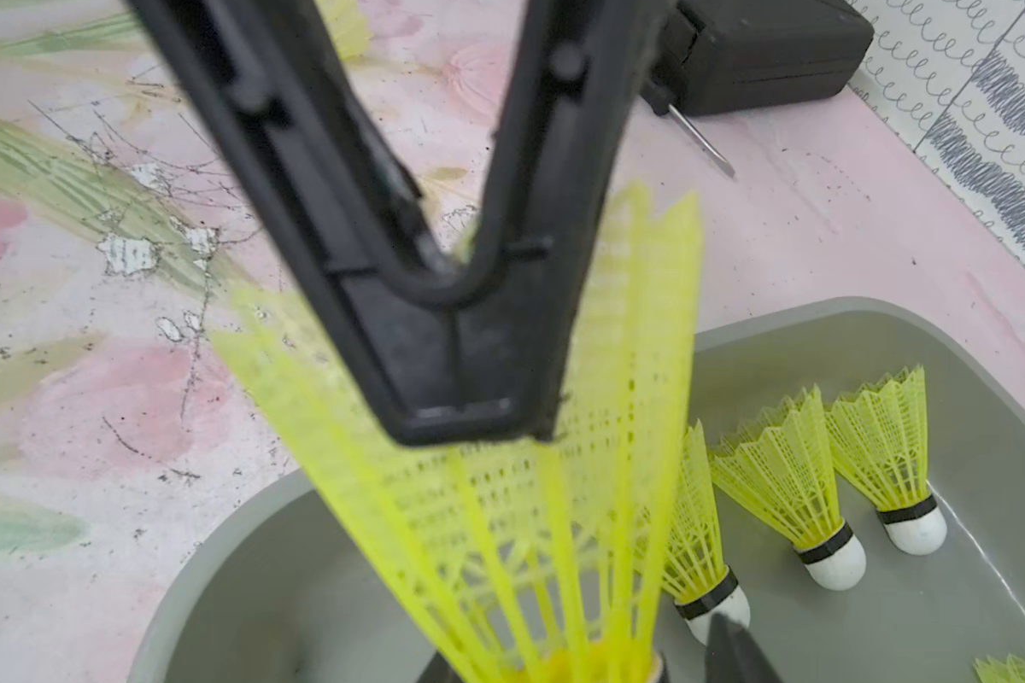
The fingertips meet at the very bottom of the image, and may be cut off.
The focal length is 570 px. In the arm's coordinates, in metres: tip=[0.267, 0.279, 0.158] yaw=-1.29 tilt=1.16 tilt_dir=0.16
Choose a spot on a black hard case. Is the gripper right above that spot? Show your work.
Black hard case: pixel (761, 35)
Where the gripper would land: (592, 659)
Offset right in the picture ≈ 0.145 m
Offset up in the picture ≈ 0.406 m
Picture right, in the arm's axes = (cos(yaw), sin(yaw)) = (cos(-1.29), sin(-1.29)) = (0.277, -0.961)
Picture up, in the arm's axes = (-sin(yaw), cos(yaw)) = (0.961, 0.277)
Move = offset right × picture right + offset up × picture up = 0.145 × (0.277, -0.961) + 0.406 × (0.961, 0.277) = (0.430, -0.027) m
Goal = tip + move = (0.267, 0.279) + (0.430, -0.027) = (0.697, 0.252) m
Length of the move = √(0.430² + (-0.027)²) = 0.431 m
Lined up (within 0.02 m)? 0.431 ≥ 0.02, so no
